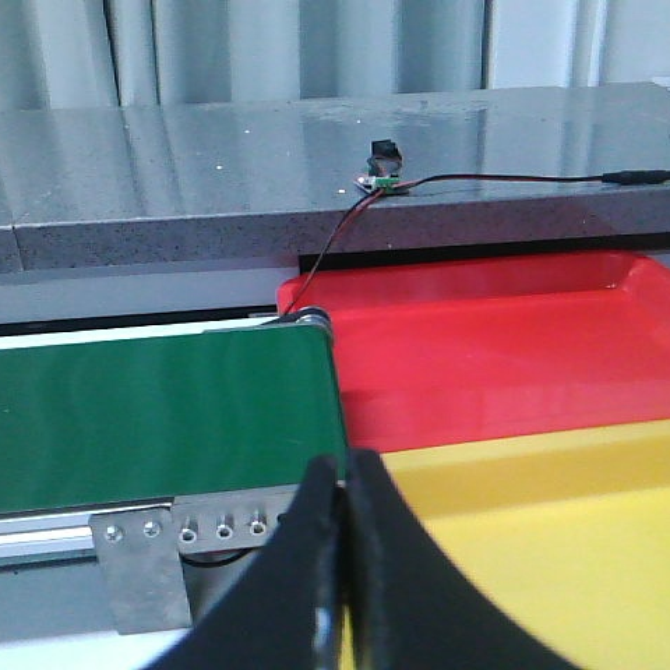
Input: Along the gripper's forward direction, how far do the fingertips have left to the yellow tray at (631, 543)?
a) 0.276m b) 0.188m
Output: b) 0.188m
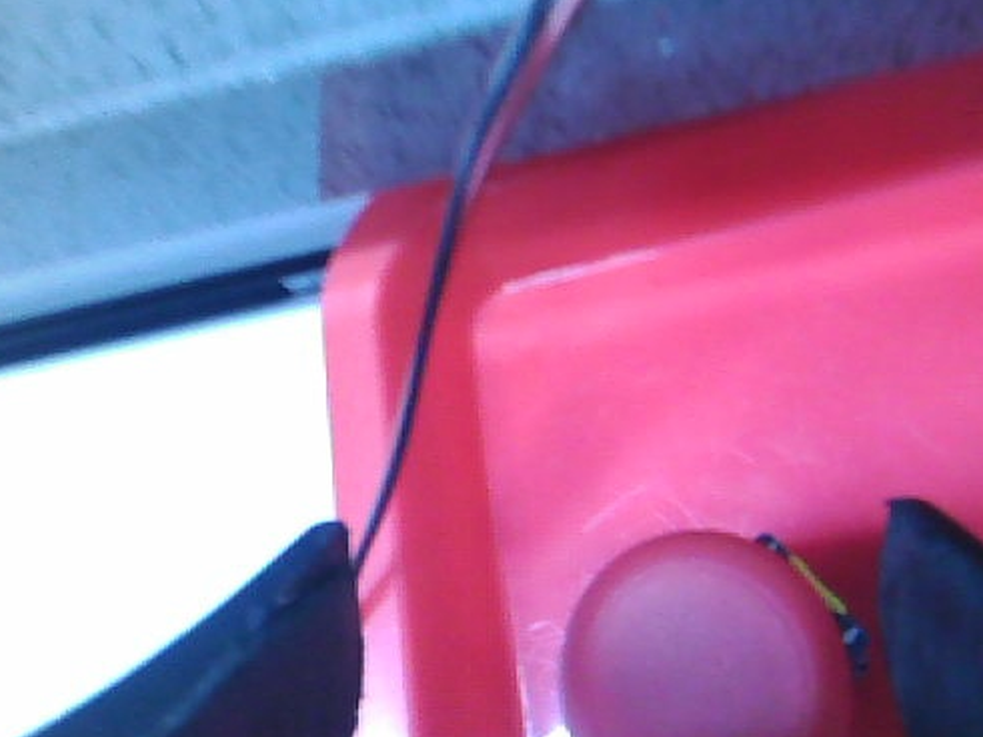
Input: Along the gripper's forward direction, how far do the fingertips have left to the red tray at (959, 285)?
a) 0.105m b) 0.032m c) 0.058m d) 0.017m
Output: a) 0.105m
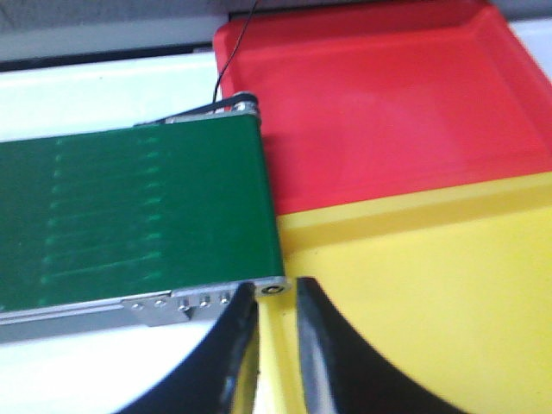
Input: Along the gripper's forward direction, how far do the fingertips have left to the red tray at (390, 98)?
a) 0.372m b) 0.713m
Output: a) 0.372m
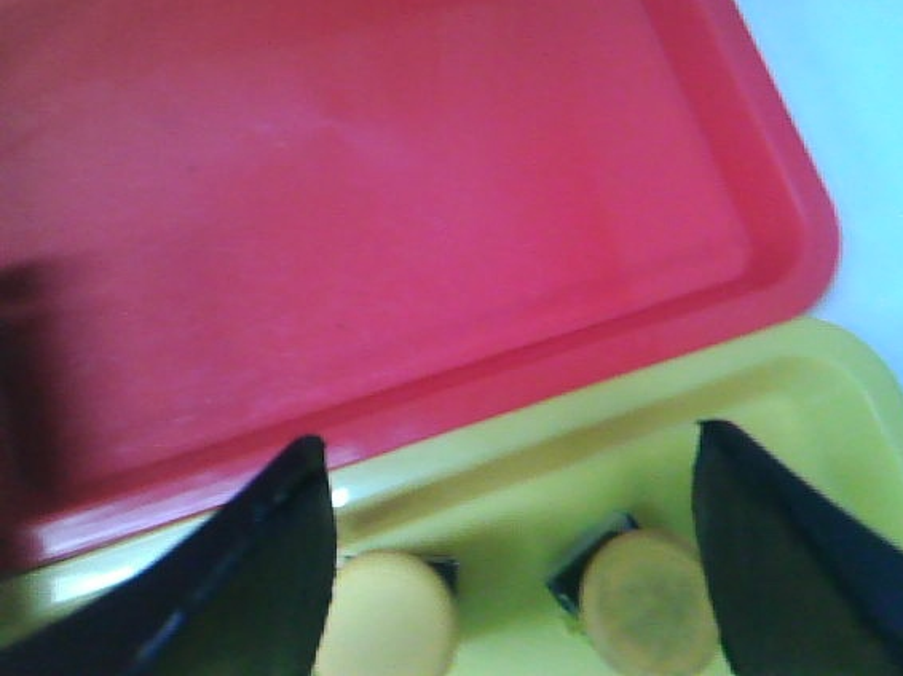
Input: Along the gripper's forward direction, how far do the fingertips have left to the red tray at (380, 180)?
a) 0.110m b) 0.211m
Output: b) 0.211m
